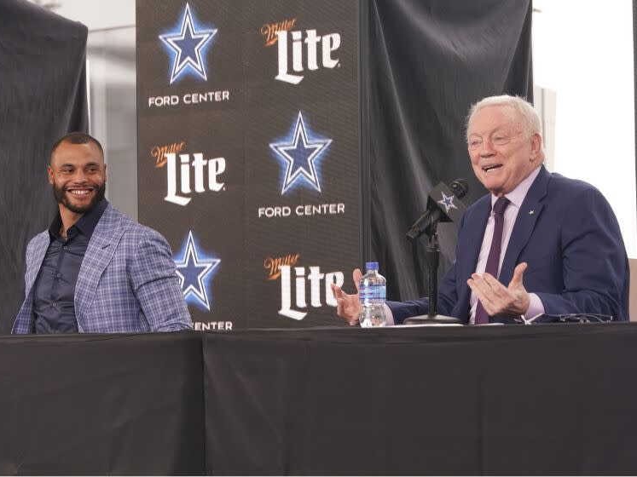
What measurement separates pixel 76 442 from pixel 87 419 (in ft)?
0.18

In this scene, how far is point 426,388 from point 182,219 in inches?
230

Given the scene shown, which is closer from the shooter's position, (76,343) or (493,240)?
(76,343)

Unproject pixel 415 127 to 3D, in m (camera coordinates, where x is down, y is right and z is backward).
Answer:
(-0.55, 0.48, -9.55)

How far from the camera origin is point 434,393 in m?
3.68

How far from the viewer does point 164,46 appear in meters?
9.65

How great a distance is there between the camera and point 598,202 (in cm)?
578

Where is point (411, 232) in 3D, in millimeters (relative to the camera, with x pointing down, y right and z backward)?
(-14, 238, -4902)

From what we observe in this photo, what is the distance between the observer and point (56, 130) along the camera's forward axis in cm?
1144

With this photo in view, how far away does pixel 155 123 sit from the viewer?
9626 mm

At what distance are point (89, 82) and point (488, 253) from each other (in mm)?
7048

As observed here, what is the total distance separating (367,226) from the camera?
8726mm

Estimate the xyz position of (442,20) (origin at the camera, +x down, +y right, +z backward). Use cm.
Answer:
(-110, 63, -971)

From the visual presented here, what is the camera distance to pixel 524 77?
991 centimetres

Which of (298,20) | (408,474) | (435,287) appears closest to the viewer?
(408,474)

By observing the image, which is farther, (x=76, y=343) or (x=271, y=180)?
(x=271, y=180)

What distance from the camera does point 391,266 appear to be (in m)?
9.08

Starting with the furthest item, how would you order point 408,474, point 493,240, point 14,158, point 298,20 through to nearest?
point 14,158
point 298,20
point 493,240
point 408,474

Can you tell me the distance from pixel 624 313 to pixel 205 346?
199 cm

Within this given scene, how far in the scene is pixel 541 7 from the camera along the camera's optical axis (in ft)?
38.7

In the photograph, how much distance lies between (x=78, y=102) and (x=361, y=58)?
3.40 m

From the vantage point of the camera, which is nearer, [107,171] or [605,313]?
[605,313]

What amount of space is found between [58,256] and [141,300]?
1.41 feet
